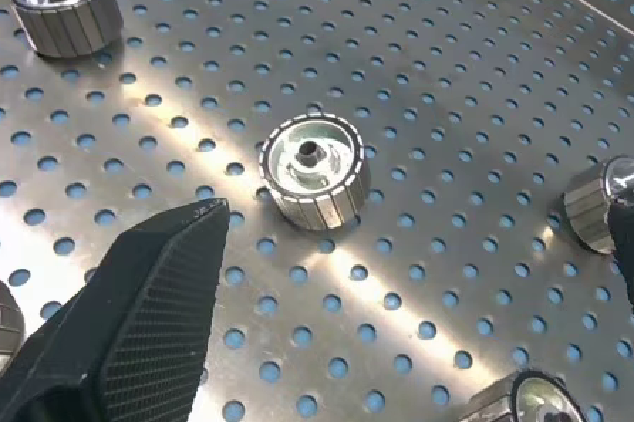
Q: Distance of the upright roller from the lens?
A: around 8 inches
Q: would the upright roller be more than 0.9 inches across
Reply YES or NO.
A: YES
